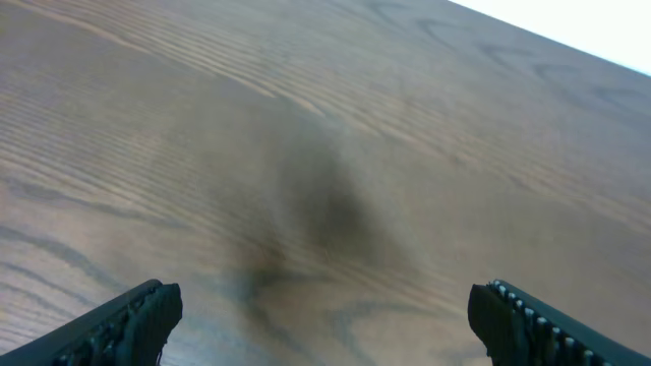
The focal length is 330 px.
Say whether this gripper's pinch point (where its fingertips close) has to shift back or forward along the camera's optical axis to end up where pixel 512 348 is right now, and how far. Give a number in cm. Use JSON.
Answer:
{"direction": "back", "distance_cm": 1.8}

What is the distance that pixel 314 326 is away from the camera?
28.5cm

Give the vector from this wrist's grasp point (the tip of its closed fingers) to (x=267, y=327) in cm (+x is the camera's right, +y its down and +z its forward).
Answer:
(-5.0, 8.8, 18.2)

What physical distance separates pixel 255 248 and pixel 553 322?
0.873 feet

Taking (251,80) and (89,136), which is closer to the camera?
(89,136)

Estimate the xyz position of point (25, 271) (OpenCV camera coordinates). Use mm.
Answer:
(-242, 71, 262)

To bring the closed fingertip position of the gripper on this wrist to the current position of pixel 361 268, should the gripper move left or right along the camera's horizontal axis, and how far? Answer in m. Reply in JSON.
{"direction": "right", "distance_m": 0.033}

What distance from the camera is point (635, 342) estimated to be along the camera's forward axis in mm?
337

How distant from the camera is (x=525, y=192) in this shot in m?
0.403

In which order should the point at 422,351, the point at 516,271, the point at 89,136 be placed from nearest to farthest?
1. the point at 422,351
2. the point at 89,136
3. the point at 516,271

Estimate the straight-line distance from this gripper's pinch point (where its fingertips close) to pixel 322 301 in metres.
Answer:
0.214

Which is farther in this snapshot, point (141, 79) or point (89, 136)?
point (141, 79)

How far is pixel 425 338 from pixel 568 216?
247 millimetres

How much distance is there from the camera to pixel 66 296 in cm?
25.9

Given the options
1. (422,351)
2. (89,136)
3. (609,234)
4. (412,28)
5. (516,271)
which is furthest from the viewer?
(412,28)

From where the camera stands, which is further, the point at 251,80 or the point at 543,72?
the point at 543,72

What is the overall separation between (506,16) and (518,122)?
242mm

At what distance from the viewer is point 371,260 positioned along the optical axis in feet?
1.060

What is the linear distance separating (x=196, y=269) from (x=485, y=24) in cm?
58.4

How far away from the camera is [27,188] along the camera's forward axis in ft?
0.956

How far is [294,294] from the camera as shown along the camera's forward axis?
11.58 inches

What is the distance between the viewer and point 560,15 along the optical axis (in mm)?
551

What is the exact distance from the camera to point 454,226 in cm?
36.0

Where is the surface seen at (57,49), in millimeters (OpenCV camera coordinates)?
(-303, -150, 367)

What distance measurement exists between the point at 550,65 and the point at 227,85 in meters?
0.516

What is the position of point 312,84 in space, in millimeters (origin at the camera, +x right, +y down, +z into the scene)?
(-19, -124, 416)

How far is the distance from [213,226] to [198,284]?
5.3 cm
